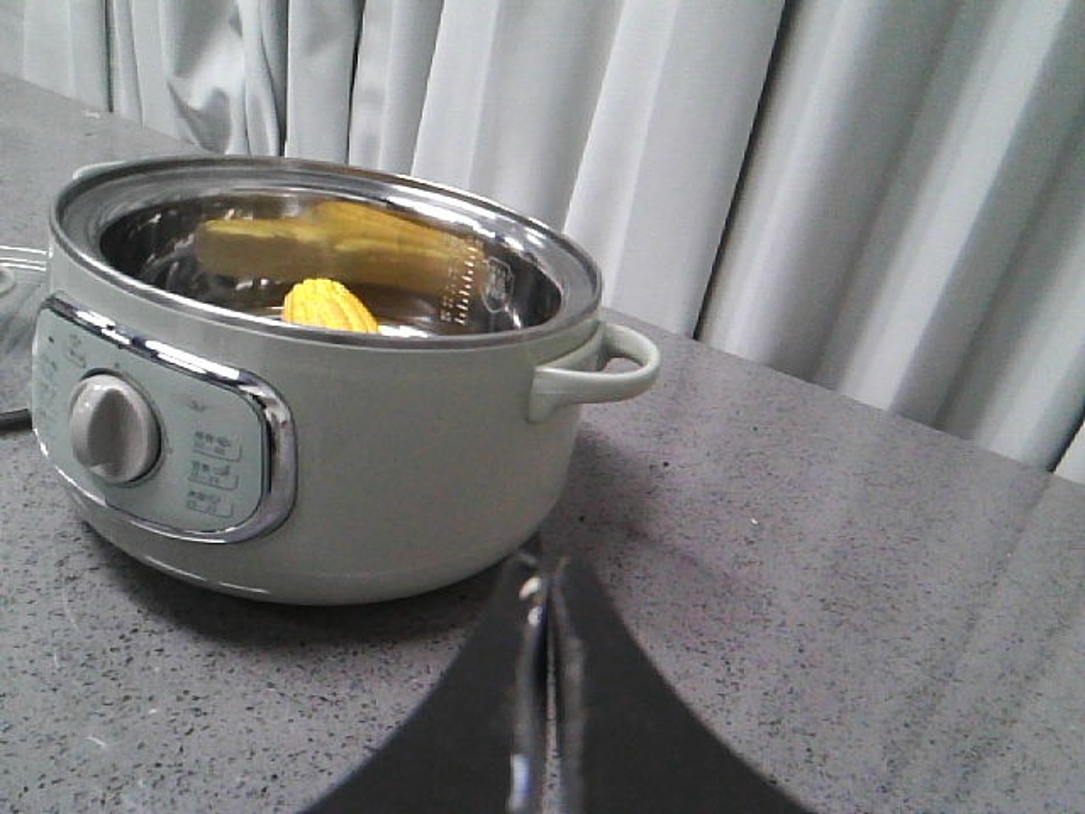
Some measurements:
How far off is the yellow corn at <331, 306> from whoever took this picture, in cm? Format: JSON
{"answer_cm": 41.0}
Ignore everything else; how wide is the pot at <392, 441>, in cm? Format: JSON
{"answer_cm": 21.6}
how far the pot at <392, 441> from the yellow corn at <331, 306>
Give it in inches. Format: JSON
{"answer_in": 5.2}
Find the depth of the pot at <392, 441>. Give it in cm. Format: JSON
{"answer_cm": 30.5}
